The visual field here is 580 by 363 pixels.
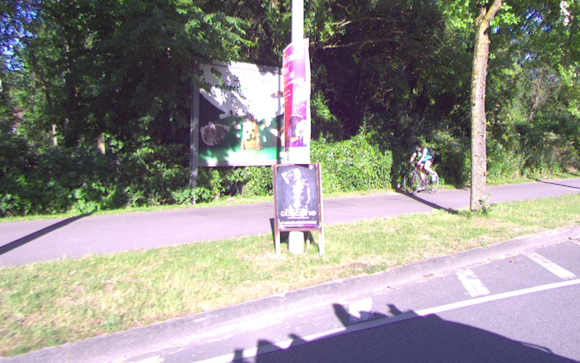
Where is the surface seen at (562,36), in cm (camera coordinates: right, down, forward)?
(755, -388, 1373)

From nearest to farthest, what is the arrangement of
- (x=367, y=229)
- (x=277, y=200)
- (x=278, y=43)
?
(x=277, y=200)
(x=367, y=229)
(x=278, y=43)

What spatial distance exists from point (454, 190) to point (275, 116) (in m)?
6.10

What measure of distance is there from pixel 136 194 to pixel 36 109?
272 inches

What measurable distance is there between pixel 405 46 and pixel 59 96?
1202 centimetres

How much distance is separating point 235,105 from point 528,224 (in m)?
8.09

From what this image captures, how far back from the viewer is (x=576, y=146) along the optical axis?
3033 centimetres

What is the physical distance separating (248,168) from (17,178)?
6167mm

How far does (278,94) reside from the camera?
49.2 feet

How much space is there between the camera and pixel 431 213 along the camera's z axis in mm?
10521

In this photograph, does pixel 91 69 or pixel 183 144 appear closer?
pixel 91 69

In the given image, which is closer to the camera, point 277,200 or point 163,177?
point 277,200

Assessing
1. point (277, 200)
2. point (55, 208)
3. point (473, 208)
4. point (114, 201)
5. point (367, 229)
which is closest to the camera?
point (277, 200)

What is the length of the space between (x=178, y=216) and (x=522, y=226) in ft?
20.7

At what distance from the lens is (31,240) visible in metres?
7.13

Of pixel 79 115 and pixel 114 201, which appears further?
pixel 79 115

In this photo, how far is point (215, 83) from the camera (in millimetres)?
13608

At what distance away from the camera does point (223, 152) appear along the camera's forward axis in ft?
45.7

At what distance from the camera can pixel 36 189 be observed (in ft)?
35.5

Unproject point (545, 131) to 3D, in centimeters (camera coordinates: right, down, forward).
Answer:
(1451, -274, 2839)

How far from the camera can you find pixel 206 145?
44.4 feet

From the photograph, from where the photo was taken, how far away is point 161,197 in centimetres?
1241

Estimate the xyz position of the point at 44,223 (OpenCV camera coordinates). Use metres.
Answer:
(-4.12, 0.66, 8.49)
